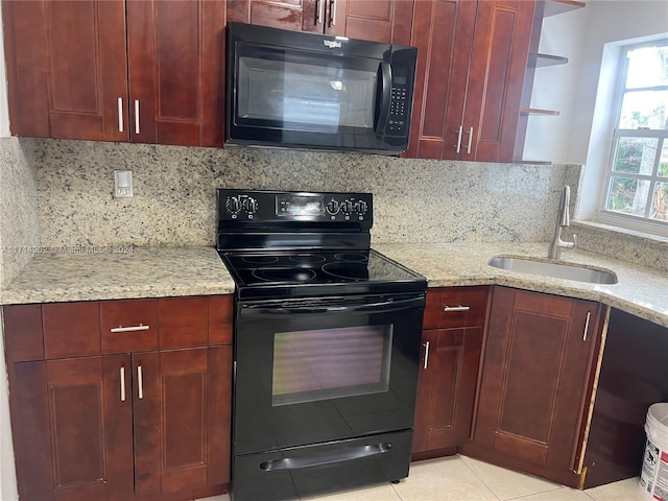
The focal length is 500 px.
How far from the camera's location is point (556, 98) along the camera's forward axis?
2812mm

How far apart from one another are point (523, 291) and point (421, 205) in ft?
2.54

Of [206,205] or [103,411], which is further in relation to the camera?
[206,205]

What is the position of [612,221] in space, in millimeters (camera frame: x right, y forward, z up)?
(1575, 2805, 163)

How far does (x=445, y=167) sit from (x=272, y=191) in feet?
3.15

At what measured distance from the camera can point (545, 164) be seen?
2.56 meters

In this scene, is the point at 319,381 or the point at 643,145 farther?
the point at 643,145

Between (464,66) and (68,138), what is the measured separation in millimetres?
1650

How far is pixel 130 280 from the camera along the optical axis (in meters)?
1.72

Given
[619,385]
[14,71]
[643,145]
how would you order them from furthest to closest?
[643,145] → [619,385] → [14,71]

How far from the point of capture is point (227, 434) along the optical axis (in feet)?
6.21

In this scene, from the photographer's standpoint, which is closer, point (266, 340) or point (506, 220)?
point (266, 340)

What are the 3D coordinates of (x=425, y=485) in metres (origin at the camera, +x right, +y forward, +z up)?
(0.40, 2.15, -1.02)

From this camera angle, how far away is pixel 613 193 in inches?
112

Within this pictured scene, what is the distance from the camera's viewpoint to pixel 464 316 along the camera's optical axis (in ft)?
7.00

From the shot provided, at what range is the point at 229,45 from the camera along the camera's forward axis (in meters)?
1.82

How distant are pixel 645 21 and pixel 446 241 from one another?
1.47 metres

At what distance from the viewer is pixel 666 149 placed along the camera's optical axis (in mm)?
2564

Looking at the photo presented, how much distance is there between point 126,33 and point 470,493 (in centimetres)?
226

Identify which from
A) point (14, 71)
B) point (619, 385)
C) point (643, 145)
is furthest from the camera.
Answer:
point (643, 145)

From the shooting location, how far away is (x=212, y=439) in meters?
1.88

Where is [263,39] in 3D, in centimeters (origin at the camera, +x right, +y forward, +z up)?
(-26, 182, 78)

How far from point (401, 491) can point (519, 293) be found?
3.21 ft
